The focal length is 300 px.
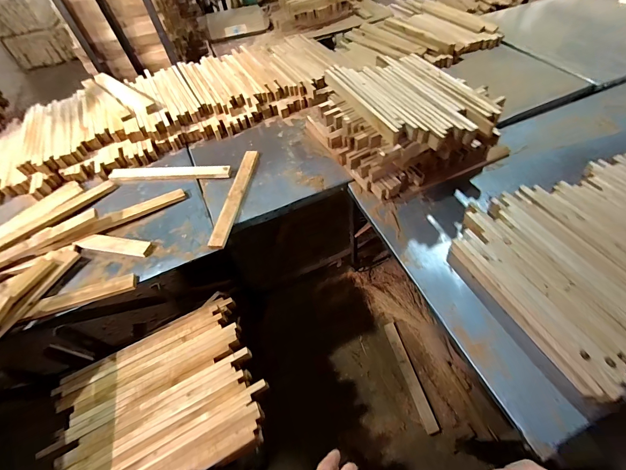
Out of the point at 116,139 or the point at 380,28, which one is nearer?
the point at 116,139

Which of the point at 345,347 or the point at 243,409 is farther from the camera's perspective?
the point at 345,347

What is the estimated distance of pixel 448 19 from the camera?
184.0cm

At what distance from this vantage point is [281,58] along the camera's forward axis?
154.8 cm

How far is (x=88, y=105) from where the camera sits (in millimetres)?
1432

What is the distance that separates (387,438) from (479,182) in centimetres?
107.0

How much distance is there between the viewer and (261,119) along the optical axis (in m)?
1.430

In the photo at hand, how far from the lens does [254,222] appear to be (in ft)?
3.566

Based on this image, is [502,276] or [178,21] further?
[178,21]

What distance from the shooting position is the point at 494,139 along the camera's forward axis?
101.6 centimetres

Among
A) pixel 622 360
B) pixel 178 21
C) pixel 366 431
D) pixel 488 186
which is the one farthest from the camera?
pixel 178 21

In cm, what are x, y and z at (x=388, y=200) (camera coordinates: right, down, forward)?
(27.2, -12.2, 106.8)

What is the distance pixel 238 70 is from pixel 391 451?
1.848m

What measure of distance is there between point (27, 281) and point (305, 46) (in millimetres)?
1596

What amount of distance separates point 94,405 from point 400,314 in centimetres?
115.5

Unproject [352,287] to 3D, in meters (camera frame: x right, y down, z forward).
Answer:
(0.206, 0.266, 1.560)

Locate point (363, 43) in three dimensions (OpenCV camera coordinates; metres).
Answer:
(0.289, -1.092, 1.690)

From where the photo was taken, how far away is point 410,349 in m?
1.396

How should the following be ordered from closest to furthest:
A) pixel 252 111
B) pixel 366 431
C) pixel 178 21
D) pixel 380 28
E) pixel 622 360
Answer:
pixel 622 360, pixel 366 431, pixel 252 111, pixel 380 28, pixel 178 21

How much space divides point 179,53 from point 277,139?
48.32 inches

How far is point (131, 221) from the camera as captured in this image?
1.084 metres

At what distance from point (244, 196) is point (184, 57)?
1.495 metres

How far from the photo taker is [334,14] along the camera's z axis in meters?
1.885
